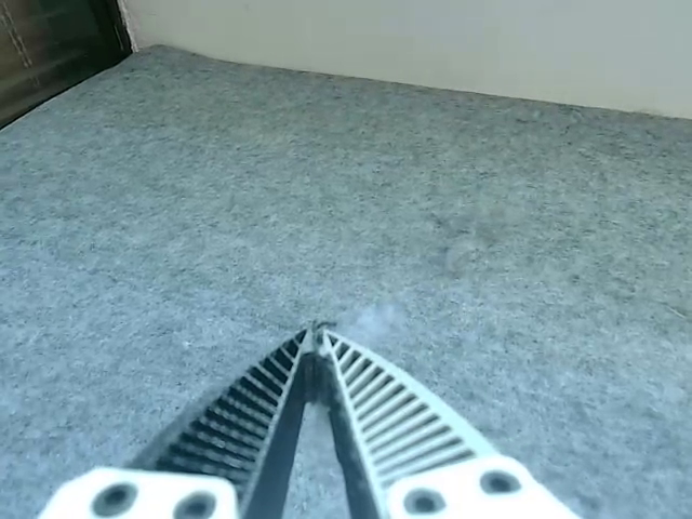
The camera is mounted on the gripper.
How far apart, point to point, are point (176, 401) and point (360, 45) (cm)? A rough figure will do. It comes to 36 centimeters.
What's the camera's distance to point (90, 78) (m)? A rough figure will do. Approximately 0.51 meters.
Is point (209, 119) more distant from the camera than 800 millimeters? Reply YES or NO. NO
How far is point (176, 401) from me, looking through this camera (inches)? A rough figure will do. About 9 inches.
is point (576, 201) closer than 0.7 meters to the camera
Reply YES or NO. YES
